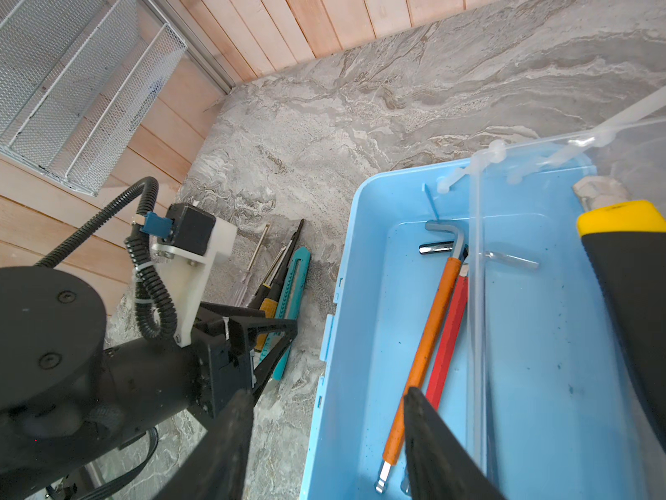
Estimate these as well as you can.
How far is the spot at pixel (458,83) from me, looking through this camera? 33.1cm from the camera.
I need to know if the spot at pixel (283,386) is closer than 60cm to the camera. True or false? true
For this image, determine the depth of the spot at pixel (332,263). Its depth is about 32.2cm.
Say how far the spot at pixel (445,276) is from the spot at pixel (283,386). roughly 19.2cm
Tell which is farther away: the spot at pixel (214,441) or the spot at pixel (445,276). The spot at pixel (445,276), I'd say.
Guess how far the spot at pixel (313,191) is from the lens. It's 38.5cm away.
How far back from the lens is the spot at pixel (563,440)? Roughly 18.1cm from the viewpoint.
